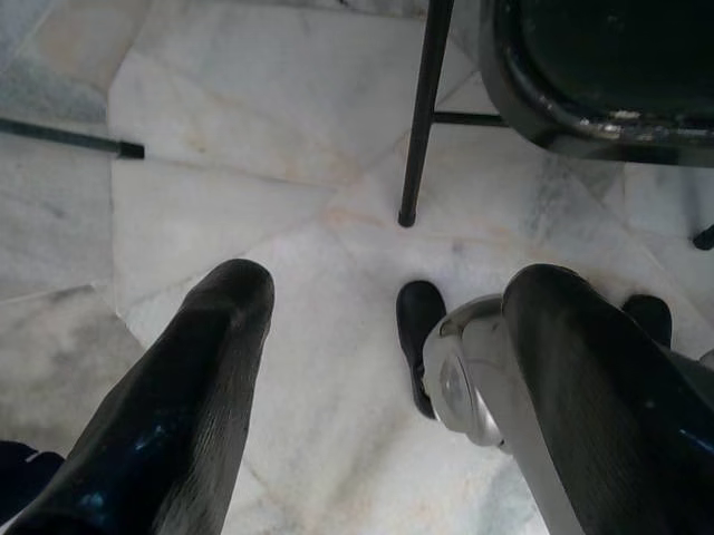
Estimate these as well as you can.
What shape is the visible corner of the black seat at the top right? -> The corner of the seat is rounded.
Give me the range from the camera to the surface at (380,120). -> 63.8cm
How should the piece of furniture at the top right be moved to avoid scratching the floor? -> Lift it, don't drag it.
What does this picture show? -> A downward view past two dark gripper fingers shows a pale marble floor, a black seat with thin legs, dark shoes and a shiny silver object.
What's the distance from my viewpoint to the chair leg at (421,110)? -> 47.3cm
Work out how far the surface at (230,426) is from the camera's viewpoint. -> 7.0cm
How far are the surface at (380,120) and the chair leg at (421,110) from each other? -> 17.5cm
